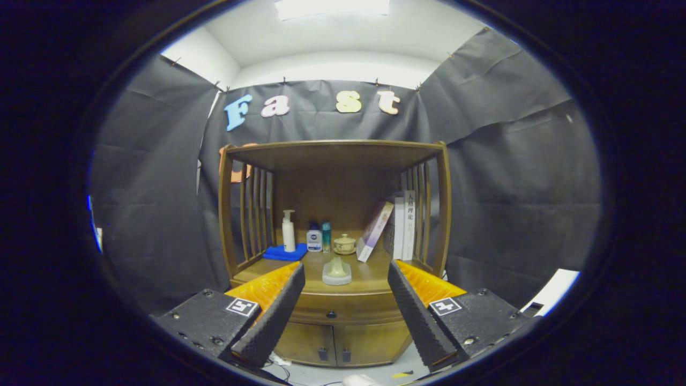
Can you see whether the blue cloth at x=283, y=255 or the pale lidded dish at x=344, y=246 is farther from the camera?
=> The pale lidded dish
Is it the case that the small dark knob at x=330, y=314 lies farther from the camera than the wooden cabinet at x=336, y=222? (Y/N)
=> N
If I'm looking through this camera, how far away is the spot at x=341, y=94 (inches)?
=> 45.2 inches
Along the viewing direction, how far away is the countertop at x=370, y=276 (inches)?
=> 17.3 inches
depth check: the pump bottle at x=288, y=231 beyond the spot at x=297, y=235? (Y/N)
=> N
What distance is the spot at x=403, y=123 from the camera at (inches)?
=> 46.6 inches
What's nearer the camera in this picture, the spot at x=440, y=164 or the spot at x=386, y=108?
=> The spot at x=440, y=164
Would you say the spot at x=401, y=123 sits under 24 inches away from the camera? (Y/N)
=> N
